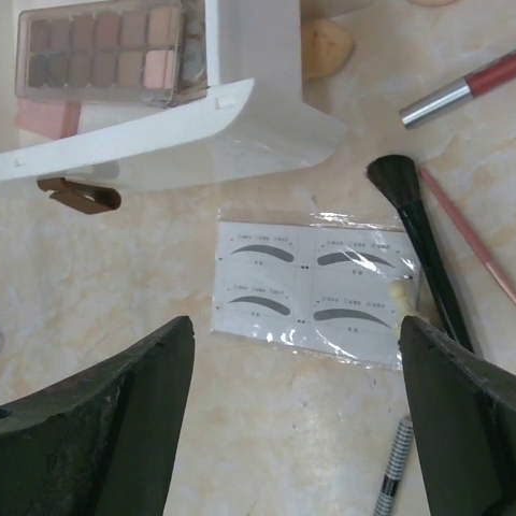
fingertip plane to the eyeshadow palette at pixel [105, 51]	6.8 in
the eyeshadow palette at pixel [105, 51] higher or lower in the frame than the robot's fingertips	higher
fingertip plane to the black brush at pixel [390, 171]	5.3 in
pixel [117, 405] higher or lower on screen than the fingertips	lower
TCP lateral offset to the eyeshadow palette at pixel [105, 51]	left by 4.2 in
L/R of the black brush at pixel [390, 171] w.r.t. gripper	right
